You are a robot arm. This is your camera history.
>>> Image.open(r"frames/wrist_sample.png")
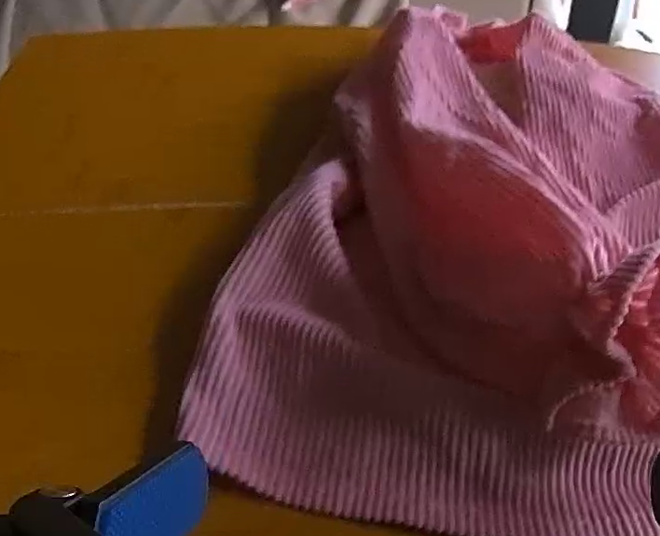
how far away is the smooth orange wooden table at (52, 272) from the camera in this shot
around 30.5 centimetres
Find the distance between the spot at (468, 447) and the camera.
around 22.9 centimetres
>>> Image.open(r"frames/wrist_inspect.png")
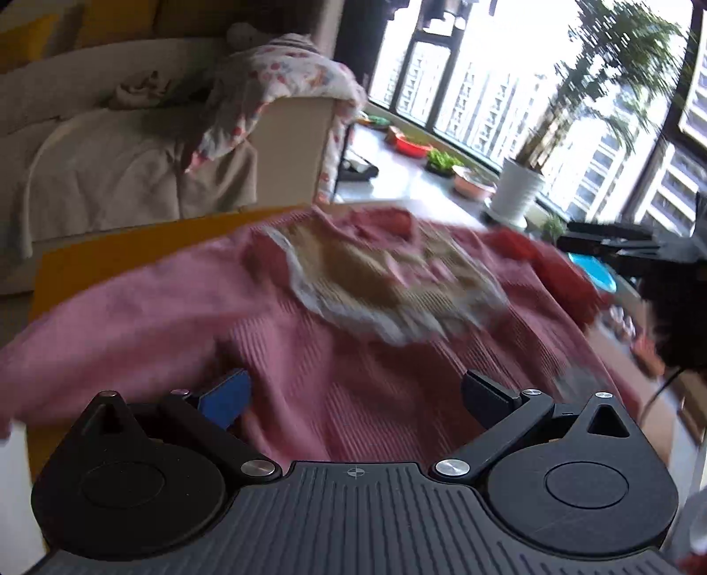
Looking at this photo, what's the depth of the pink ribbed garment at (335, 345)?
around 23.4 centimetres
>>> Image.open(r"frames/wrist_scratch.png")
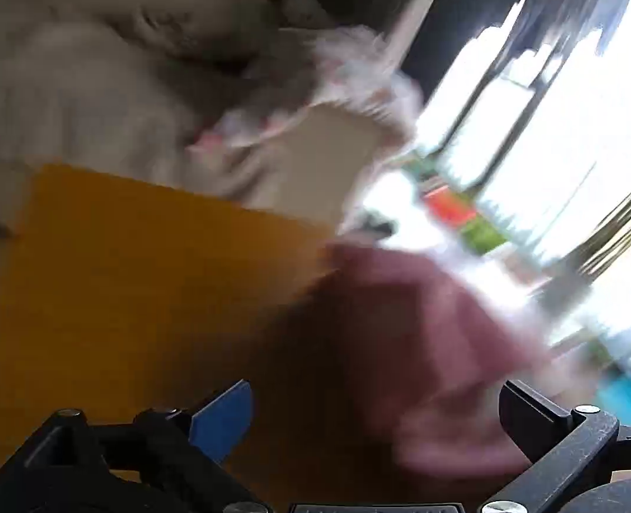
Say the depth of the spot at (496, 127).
around 315.2 centimetres
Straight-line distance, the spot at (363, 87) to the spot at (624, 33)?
around 228.6 centimetres
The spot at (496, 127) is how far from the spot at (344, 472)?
around 344.1 centimetres
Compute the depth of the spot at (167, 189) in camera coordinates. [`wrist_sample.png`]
around 36.0 centimetres
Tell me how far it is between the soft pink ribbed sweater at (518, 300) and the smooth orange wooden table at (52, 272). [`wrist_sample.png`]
around 20.7 centimetres
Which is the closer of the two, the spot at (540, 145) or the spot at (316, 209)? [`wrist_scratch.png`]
the spot at (316, 209)
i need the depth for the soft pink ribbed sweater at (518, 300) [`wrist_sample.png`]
around 23.4 centimetres
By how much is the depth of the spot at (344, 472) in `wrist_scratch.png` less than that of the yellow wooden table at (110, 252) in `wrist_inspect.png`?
3.8 centimetres
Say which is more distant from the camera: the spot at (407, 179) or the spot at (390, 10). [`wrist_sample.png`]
the spot at (390, 10)
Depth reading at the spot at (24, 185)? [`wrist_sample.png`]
around 36.2 centimetres
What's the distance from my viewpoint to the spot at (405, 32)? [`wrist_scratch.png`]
around 117.2 centimetres
